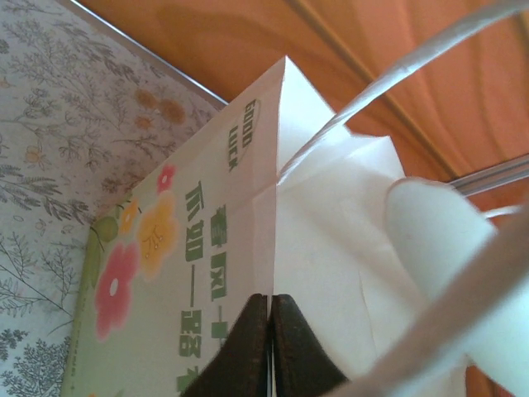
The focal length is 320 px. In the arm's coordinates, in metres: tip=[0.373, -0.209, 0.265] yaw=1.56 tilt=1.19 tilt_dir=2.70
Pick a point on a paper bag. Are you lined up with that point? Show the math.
Paper bag: pixel (208, 235)
Going straight down, the gripper lands at: (32, 360)
Error right in the picture ≈ 0.011 m
Error up in the picture ≈ 0.044 m
Picture right, in the arm's axes = (cos(yaw), sin(yaw)) = (cos(1.56), sin(1.56)) = (0.011, 1.000)
Picture up, in the arm's axes = (-sin(yaw), cos(yaw)) = (-1.000, 0.011)
Move = error right · picture right + error up · picture up = 0.011 · (0.011, 1.000) + 0.044 · (-1.000, 0.011) = (-0.044, 0.011) m
New position = tip + move = (0.373, -0.209) + (-0.044, 0.011) = (0.329, -0.198) m
Distance to move = √((-0.044)² + 0.011²) = 0.045 m
Lined up (within 0.02 m)? 0.045 ≥ 0.02, so no
